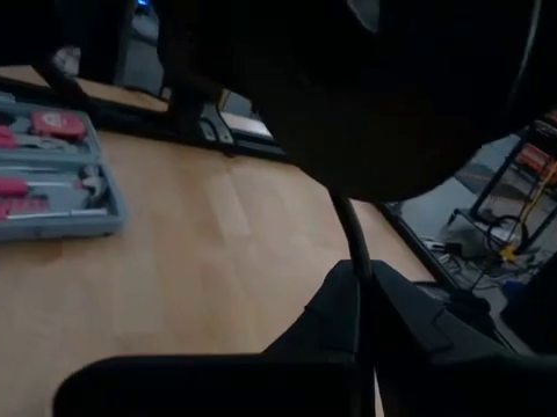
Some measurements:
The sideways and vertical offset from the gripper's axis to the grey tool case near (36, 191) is 31.6 centimeters left and 6.4 centimeters down.
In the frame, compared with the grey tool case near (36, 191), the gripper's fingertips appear lower.
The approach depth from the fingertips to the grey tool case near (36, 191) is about 27.6 centimeters.
